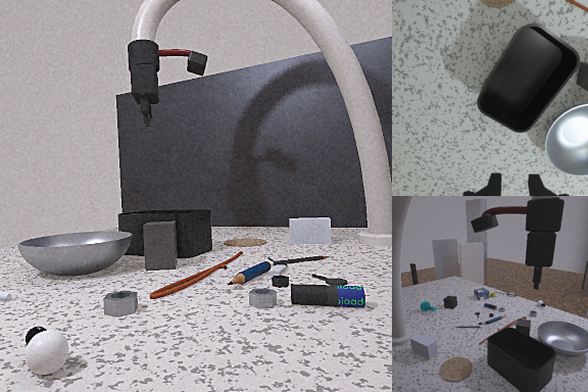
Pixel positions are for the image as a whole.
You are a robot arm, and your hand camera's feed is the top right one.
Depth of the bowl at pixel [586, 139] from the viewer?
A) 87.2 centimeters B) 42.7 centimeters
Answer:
B) 42.7 centimeters
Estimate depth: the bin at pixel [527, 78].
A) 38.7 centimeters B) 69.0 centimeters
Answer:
A) 38.7 centimeters
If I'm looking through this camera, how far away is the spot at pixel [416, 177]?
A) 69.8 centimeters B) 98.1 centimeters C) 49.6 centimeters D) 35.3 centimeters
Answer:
C) 49.6 centimeters
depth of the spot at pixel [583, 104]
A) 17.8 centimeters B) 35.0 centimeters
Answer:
B) 35.0 centimeters
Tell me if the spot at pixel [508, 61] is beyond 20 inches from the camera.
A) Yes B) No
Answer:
B) No
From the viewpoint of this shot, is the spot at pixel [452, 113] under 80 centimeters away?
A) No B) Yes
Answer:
B) Yes
